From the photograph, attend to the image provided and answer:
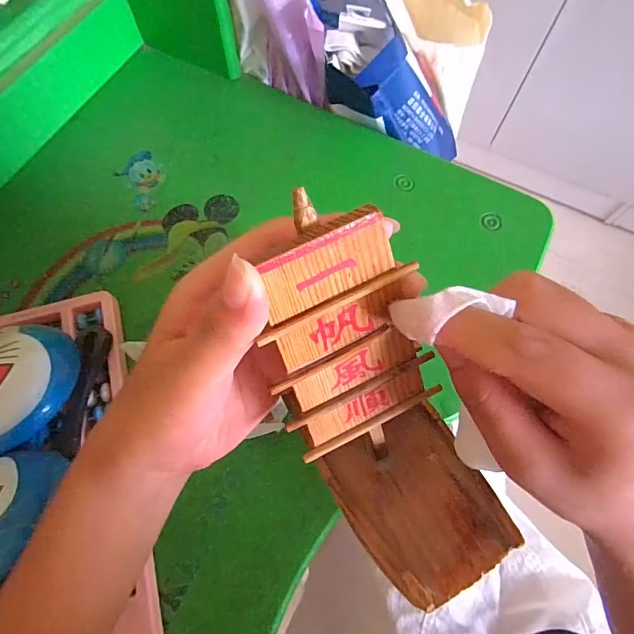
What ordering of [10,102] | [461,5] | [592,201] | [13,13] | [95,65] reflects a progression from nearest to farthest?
[13,13] → [10,102] → [95,65] → [461,5] → [592,201]

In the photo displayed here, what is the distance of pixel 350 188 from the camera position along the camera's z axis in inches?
15.59

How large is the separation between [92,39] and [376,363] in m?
0.455

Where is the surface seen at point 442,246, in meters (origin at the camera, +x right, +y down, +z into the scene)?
(0.113, -0.063, 0.382)

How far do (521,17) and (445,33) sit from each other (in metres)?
1.053

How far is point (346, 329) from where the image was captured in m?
0.148

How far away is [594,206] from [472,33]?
0.805 meters

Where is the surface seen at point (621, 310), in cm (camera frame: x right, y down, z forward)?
(83.3, -1.7, 116.1)

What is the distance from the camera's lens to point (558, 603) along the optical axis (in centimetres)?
37.2

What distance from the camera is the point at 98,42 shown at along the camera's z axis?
422 mm

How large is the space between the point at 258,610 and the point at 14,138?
0.438 meters

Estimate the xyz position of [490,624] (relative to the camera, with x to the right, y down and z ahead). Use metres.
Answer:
(0.147, 0.259, 0.358)

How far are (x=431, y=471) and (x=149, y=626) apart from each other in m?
0.205

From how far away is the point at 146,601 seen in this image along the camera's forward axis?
0.870 feet

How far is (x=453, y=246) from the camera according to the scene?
382 mm

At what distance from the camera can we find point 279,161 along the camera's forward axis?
1.311ft

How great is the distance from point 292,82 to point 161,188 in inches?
6.95

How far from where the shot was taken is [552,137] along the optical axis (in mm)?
1498

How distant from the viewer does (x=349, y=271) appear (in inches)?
5.35

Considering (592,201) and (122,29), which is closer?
(122,29)

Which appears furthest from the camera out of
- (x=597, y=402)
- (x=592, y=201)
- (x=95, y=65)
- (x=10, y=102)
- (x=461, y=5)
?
(x=592, y=201)

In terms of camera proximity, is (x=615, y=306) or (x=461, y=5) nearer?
(x=461, y=5)
